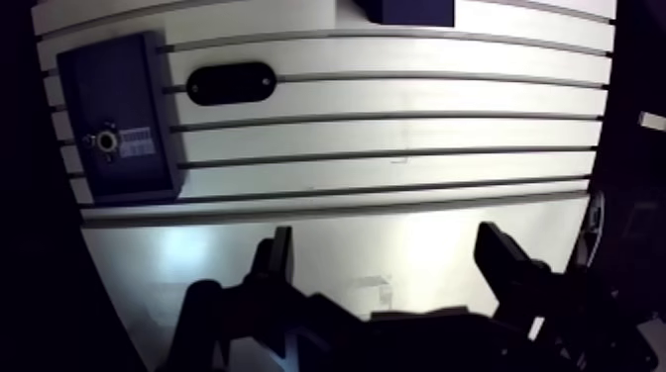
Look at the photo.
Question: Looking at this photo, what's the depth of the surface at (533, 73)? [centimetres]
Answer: about 42.5 cm

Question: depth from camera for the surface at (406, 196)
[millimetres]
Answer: about 503 mm

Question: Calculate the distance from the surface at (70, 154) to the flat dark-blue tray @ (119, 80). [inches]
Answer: about 5.5 in

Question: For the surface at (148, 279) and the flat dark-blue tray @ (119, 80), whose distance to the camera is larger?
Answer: the surface at (148, 279)

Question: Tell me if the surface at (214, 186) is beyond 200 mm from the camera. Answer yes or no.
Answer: yes

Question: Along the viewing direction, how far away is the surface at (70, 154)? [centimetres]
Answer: about 44.4 cm

